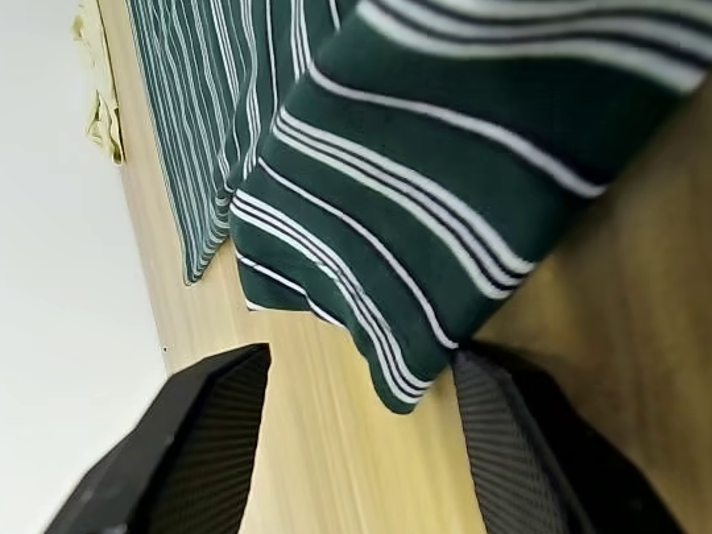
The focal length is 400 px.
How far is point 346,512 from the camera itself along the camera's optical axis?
6.46 inches

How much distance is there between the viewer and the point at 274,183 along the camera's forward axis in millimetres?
128

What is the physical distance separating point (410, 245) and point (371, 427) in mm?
80

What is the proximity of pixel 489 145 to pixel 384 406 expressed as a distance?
8.9cm

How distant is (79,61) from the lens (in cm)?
63.1

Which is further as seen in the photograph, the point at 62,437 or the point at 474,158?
the point at 62,437

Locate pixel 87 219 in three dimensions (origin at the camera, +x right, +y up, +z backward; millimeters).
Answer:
(-410, 71, -613)

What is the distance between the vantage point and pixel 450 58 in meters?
0.078

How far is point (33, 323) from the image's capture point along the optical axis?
21.86 inches

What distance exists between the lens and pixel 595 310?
7.3cm

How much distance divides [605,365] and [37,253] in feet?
2.352

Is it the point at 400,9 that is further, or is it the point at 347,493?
the point at 347,493

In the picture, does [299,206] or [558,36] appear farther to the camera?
[299,206]

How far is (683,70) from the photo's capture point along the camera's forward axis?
0.060 m

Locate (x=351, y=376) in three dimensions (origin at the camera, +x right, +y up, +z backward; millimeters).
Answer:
(-2, -41, -146)

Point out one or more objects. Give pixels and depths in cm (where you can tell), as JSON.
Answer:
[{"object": "sleeve hem", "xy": [396, 360], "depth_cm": 10.5}, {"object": "small yellowish scrap", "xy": [99, 87]}]

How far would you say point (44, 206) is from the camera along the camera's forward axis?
59.2 centimetres

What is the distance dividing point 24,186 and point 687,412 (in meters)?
0.756
